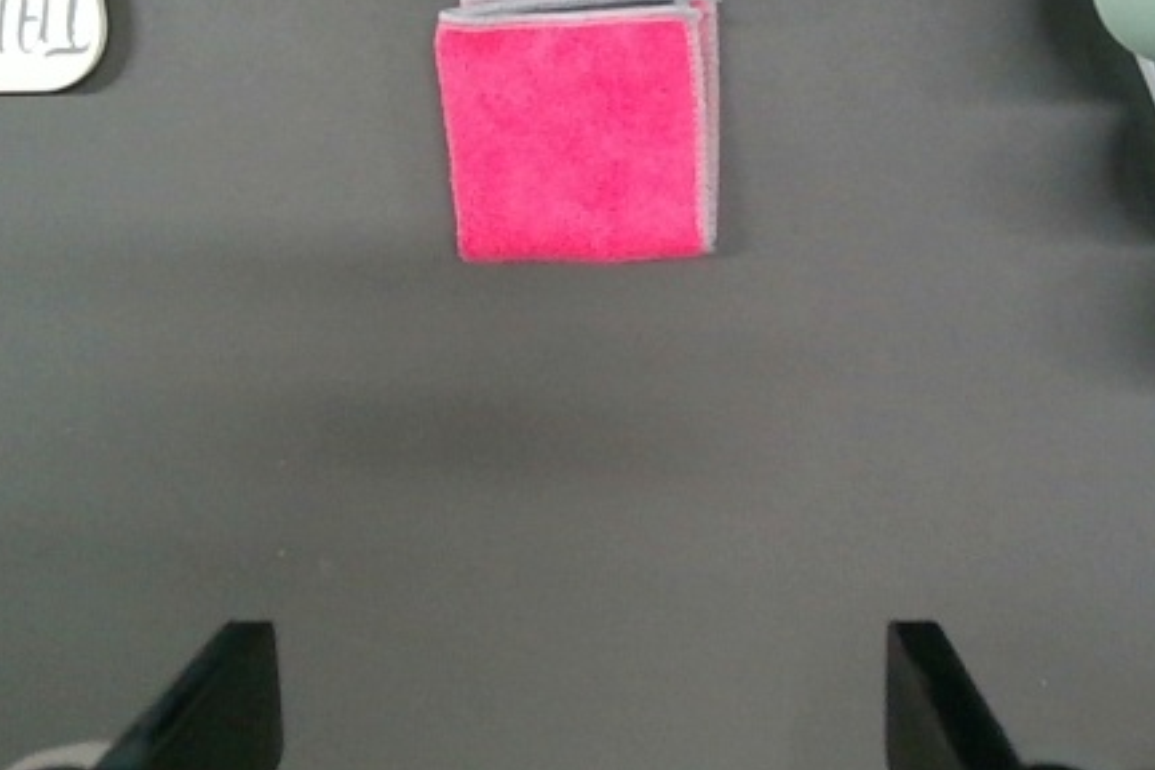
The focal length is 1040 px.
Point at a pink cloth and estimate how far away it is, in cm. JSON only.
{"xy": [578, 94], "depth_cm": 46.8}
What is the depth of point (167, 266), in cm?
52.2
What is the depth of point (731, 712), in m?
0.552
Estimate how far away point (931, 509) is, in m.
0.514
